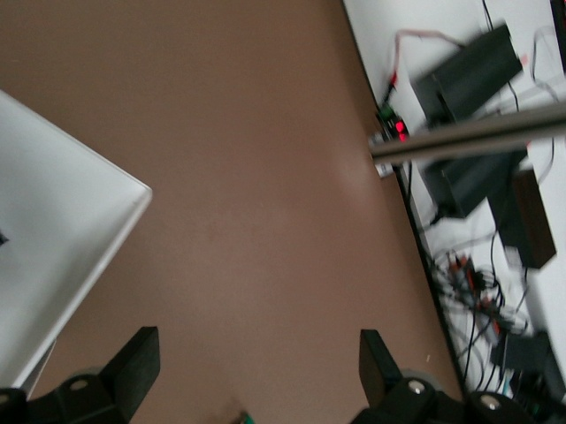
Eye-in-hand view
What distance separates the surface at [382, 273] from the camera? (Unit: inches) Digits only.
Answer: 25.8
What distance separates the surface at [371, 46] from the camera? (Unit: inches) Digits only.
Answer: 24.6
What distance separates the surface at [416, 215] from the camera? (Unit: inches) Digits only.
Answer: 26.8
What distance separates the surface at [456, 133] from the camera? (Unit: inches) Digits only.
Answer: 19.3
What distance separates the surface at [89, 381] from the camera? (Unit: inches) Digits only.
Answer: 4.3
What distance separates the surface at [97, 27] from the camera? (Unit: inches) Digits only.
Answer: 17.5
